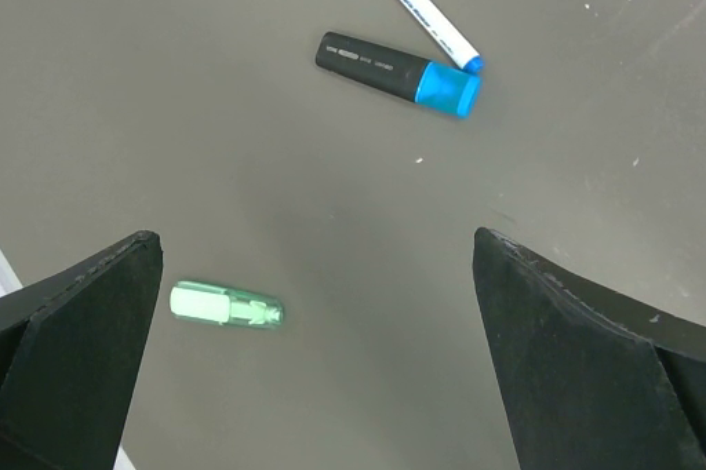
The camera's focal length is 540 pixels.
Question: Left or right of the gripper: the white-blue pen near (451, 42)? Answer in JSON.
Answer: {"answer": "right"}

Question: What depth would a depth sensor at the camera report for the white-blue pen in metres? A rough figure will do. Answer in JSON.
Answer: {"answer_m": 0.33}

